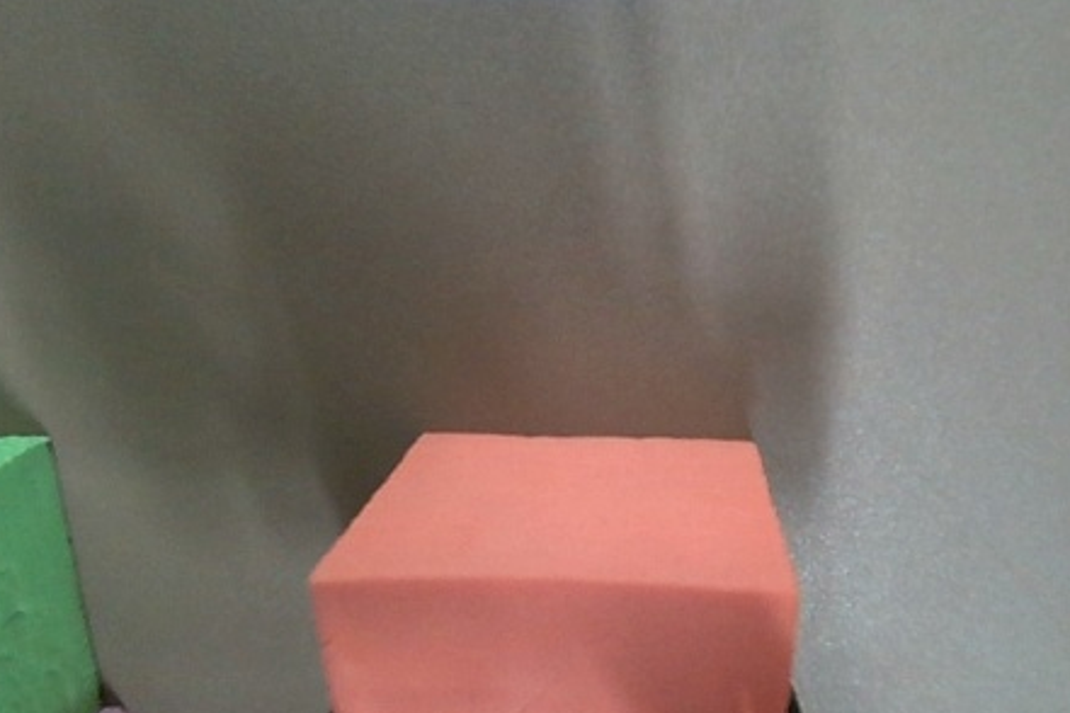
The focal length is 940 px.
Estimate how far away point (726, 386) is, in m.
0.17
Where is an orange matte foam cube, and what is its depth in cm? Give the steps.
Position in the image: (559, 617)
Opposite edges: (330, 693), (784, 704)
Size in the image = sqrt((784 - 330)^2 + (704 - 693)^2) = 454 px
True size: about 5.8 cm
Depth = focal length * true size / size in the image = 940 * 5.8 / 454 = 12.0 cm
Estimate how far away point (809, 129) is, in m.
0.15
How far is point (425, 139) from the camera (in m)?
0.16
